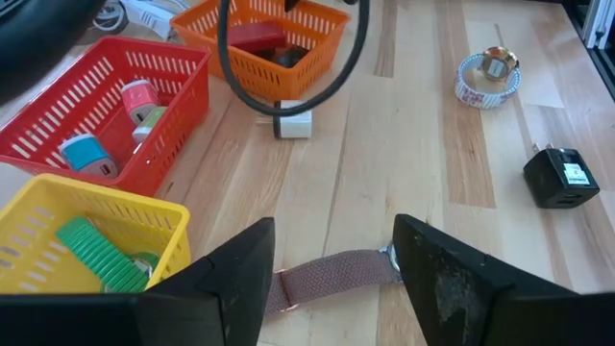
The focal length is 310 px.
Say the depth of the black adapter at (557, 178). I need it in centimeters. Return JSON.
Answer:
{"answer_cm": 23.3}
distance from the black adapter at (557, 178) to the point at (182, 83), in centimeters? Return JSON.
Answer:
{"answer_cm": 33.7}
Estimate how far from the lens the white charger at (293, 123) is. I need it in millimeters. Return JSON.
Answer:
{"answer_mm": 274}
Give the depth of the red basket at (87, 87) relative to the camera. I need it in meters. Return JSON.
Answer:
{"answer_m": 0.281}
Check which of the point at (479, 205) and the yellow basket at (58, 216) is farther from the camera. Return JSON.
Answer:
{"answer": "point at (479, 205)"}
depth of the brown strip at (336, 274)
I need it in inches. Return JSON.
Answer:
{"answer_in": 8.0}
